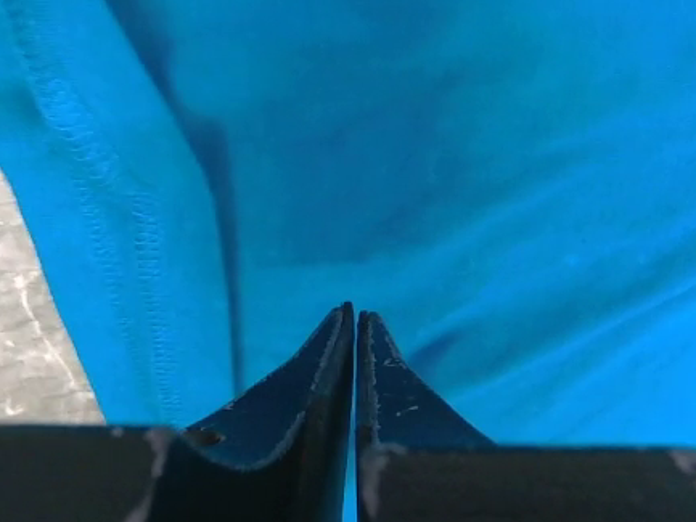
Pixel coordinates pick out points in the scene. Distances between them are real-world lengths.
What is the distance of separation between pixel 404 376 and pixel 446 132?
7.5cm

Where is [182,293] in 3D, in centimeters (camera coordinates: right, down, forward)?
(-4.2, 0.8, 16.4)

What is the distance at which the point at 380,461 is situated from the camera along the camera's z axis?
33 millimetres

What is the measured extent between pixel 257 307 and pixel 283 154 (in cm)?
4.7

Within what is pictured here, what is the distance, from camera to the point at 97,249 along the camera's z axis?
0.498 ft

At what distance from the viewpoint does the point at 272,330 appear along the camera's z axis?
0.594 feet

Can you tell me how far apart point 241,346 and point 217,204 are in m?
0.048

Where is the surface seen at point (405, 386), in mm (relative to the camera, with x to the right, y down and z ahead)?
(9, 19, 97)

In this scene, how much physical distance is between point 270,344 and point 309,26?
92mm

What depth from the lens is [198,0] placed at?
0.124 metres

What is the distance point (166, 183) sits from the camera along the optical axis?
0.145 metres

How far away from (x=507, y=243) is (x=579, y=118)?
0.131 feet

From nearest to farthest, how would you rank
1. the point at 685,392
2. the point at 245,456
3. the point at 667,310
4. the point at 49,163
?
the point at 245,456 < the point at 49,163 < the point at 667,310 < the point at 685,392

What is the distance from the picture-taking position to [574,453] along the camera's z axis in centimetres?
3.3

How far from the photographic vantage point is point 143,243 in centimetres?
15.2

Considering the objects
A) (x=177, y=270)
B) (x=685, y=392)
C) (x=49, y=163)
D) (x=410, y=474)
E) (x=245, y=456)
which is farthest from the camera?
(x=685, y=392)

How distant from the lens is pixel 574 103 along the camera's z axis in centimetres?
15.7

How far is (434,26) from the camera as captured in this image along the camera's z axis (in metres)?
0.138

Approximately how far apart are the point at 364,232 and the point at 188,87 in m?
0.058

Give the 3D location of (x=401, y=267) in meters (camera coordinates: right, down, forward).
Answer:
(0.015, 0.002, 0.176)

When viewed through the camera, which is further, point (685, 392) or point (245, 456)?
point (685, 392)

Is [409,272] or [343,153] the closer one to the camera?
[343,153]

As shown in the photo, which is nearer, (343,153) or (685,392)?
(343,153)
